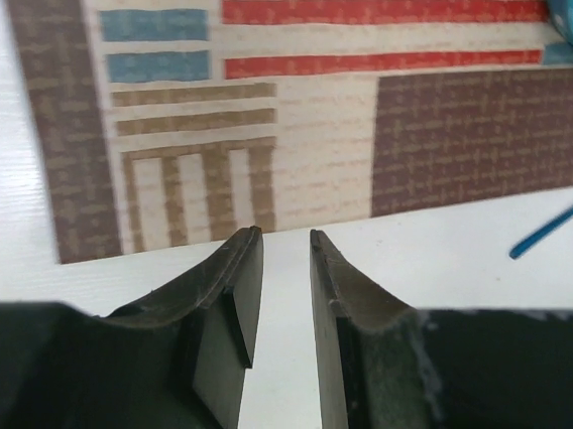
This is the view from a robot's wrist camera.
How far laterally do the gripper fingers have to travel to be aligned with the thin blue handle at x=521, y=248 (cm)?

right by 18

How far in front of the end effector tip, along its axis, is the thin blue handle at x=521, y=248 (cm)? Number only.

8

